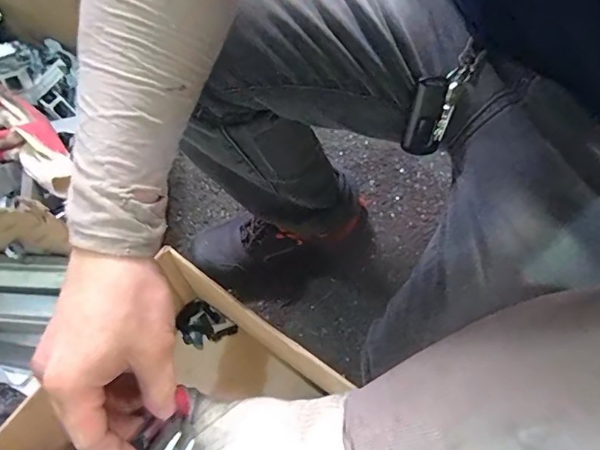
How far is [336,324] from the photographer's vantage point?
0.72m

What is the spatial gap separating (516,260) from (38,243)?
0.59m

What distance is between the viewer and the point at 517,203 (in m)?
0.39

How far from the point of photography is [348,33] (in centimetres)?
39.9

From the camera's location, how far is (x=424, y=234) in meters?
0.79

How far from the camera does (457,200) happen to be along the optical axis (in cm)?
43.8

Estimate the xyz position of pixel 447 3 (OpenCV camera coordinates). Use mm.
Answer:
(131, -198, 436)

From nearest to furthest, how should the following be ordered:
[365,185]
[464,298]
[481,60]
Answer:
[464,298] → [481,60] → [365,185]

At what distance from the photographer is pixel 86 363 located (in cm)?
25.4

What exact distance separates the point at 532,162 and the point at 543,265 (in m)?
0.09

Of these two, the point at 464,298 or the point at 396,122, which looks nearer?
the point at 464,298

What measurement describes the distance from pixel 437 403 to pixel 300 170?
1.058ft

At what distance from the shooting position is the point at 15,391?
66.7 centimetres

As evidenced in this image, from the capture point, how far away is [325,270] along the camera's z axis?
0.76 meters

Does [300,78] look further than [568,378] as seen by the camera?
Yes

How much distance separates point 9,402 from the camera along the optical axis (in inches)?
25.80

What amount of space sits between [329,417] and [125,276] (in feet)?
0.54

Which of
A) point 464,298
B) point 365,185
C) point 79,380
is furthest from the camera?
point 365,185

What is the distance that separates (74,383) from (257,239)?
1.443 feet

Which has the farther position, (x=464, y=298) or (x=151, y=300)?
(x=464, y=298)

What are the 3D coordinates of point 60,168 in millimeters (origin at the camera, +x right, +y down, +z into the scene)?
(-350, -82, 664)

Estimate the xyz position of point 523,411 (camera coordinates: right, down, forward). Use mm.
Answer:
(124, 104, 266)

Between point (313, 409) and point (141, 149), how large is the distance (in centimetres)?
20.8
